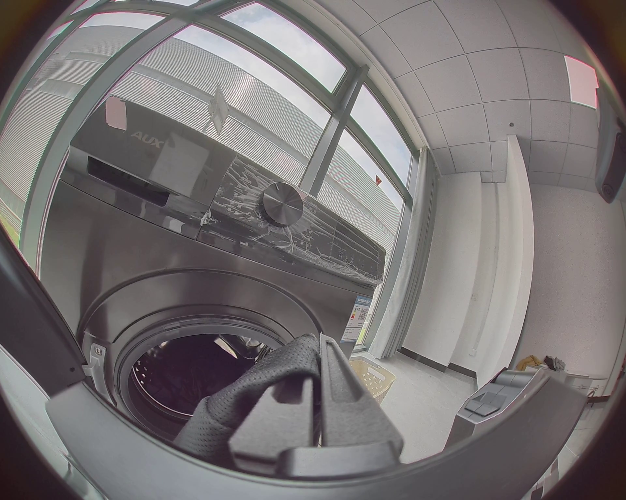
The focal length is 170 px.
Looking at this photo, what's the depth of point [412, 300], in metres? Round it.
about 1.90 m

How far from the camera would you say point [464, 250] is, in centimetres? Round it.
about 181 cm

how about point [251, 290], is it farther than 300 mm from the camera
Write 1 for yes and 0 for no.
0

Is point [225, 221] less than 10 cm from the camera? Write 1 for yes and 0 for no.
0

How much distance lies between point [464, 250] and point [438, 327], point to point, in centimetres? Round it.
about 109 cm

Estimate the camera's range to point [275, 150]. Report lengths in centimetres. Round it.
about 101 cm

